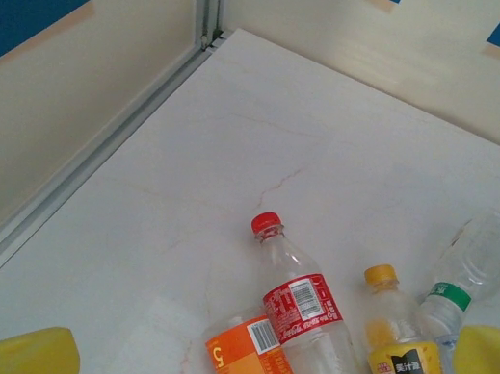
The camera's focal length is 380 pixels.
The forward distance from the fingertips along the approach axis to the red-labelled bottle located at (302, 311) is eighteen centimetres.
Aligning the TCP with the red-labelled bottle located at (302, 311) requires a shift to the right.
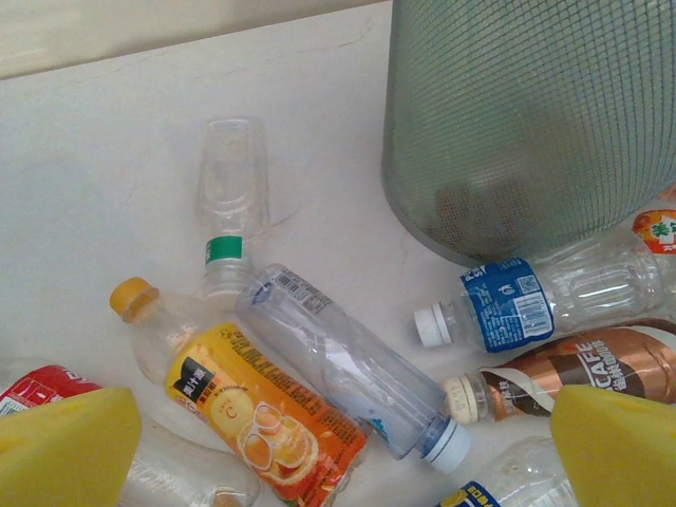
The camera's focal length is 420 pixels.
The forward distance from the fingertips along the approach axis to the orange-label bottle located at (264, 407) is eleven centimetres.
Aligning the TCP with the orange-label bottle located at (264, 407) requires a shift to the left.
